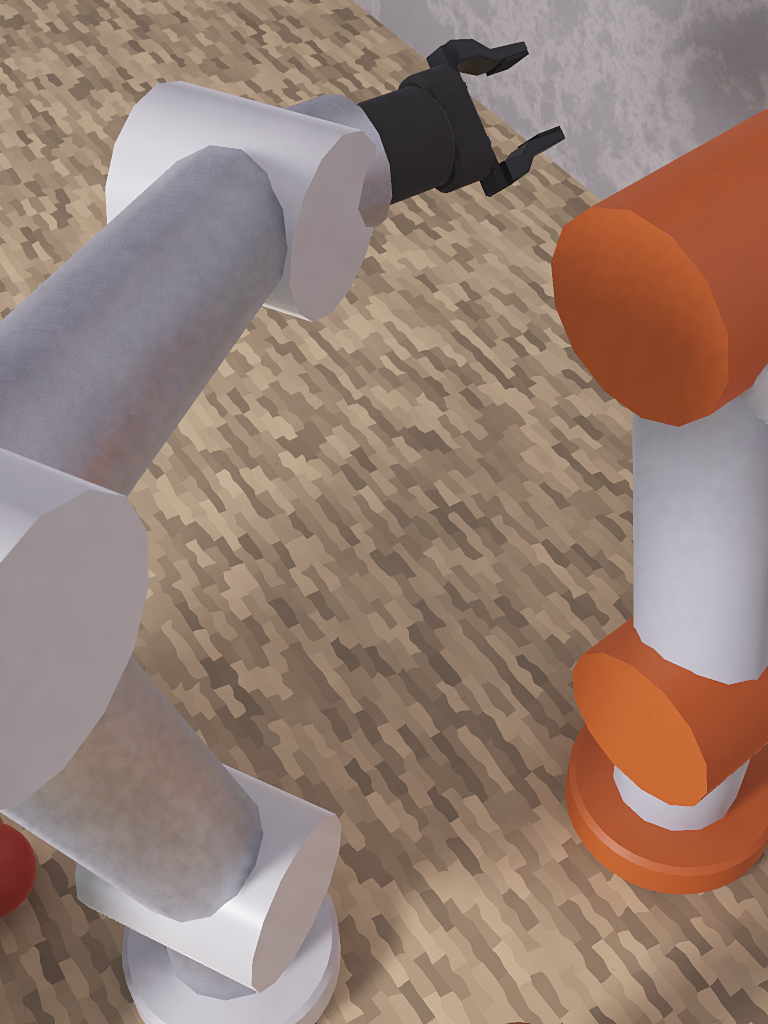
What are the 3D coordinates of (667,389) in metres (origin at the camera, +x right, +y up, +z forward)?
(0.129, 0.056, 0.615)

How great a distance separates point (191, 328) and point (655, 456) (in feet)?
0.831

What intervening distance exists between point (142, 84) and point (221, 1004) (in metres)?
1.083

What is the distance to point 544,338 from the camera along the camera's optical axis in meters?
1.250

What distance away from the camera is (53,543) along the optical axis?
38.3 cm

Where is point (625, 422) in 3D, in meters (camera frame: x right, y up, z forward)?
(0.210, 0.078, 1.178)

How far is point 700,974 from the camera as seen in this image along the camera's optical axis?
0.857 meters

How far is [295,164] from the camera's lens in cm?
67.7

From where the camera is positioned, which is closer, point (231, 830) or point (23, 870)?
point (231, 830)

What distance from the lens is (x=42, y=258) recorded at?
133.7 cm

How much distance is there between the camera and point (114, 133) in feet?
4.846

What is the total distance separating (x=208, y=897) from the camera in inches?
26.87

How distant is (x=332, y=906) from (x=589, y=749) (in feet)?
0.675

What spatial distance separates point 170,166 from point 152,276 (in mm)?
164

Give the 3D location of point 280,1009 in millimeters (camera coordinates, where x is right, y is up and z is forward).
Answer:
(-62, -299, 811)

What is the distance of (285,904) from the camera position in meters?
0.725

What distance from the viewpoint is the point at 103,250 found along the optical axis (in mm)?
562

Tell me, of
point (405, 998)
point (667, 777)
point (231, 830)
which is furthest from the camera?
point (405, 998)

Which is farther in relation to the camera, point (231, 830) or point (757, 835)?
point (757, 835)

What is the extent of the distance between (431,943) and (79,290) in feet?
1.724

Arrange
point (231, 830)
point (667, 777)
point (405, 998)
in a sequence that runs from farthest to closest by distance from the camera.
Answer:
point (405, 998) → point (667, 777) → point (231, 830)

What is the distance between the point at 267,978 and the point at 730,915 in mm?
323
